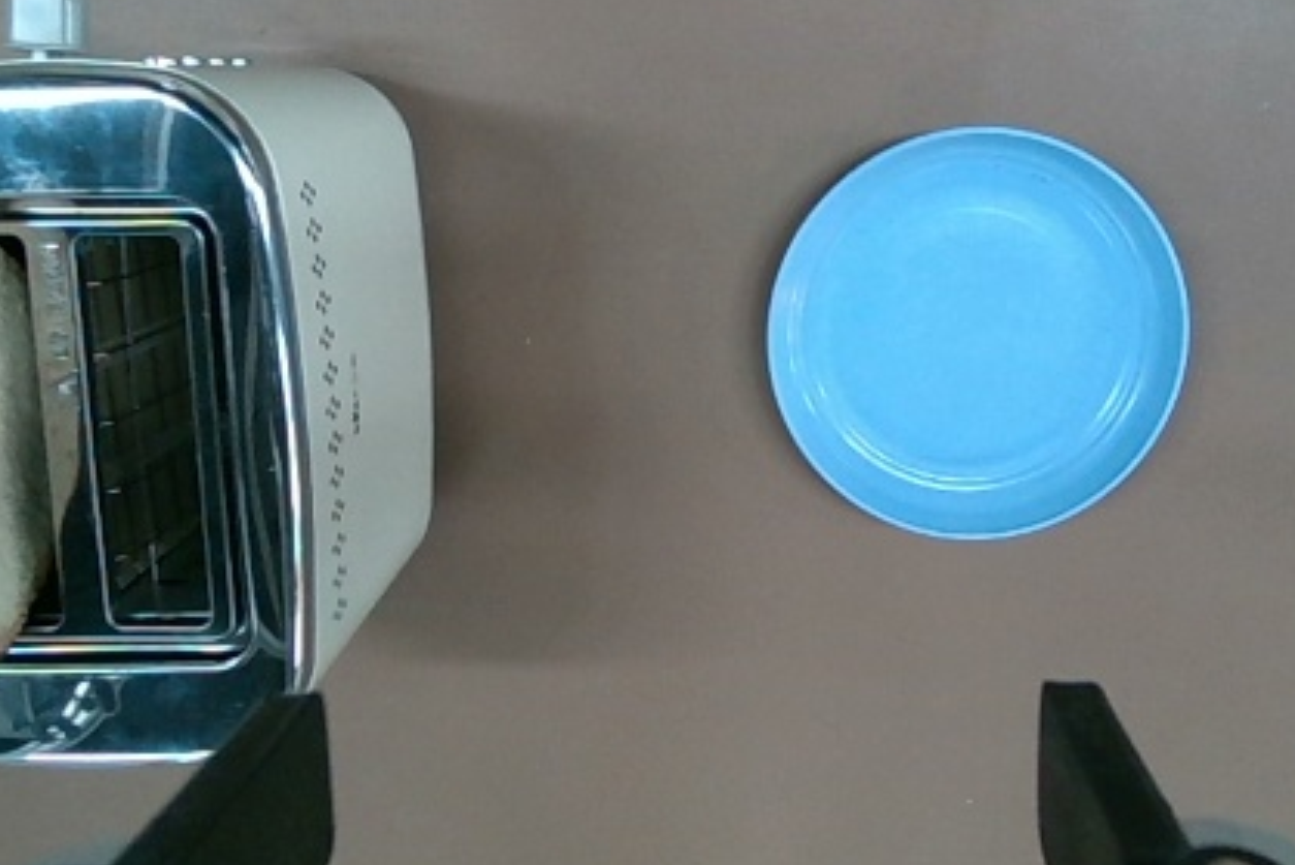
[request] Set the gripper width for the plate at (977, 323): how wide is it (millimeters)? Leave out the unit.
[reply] 199
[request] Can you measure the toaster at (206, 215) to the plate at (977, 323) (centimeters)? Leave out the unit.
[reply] 34.4
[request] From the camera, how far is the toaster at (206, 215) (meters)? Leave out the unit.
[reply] 0.393
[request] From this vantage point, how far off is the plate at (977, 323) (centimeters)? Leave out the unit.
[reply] 58.0
